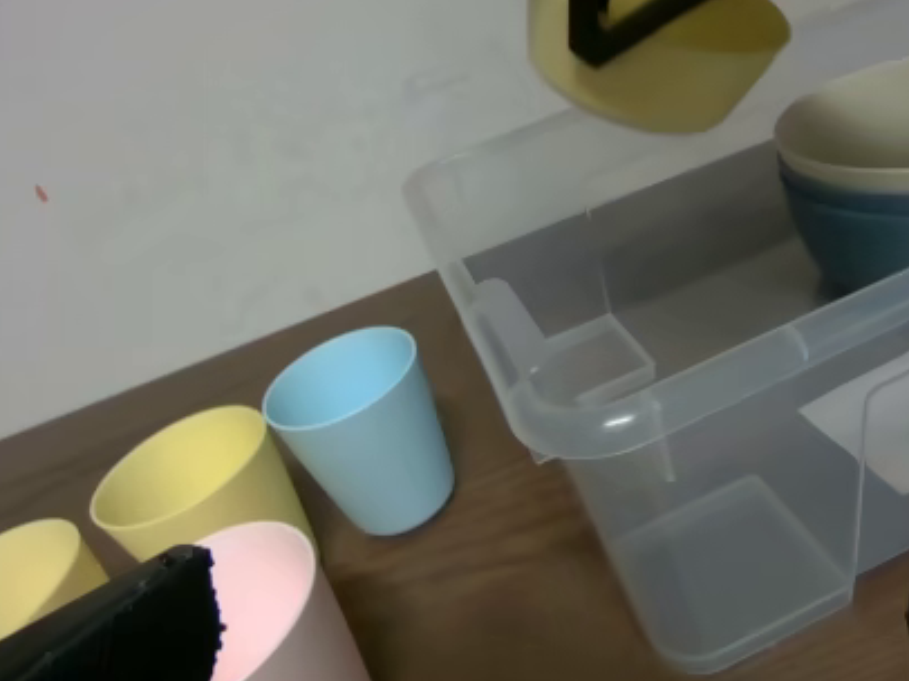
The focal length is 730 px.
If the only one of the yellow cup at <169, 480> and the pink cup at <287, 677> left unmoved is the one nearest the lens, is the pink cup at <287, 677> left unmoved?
yes

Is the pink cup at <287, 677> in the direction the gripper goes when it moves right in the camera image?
no

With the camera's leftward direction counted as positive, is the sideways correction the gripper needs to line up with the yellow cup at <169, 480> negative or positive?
positive

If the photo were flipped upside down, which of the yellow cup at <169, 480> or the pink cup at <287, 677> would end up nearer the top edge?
the pink cup

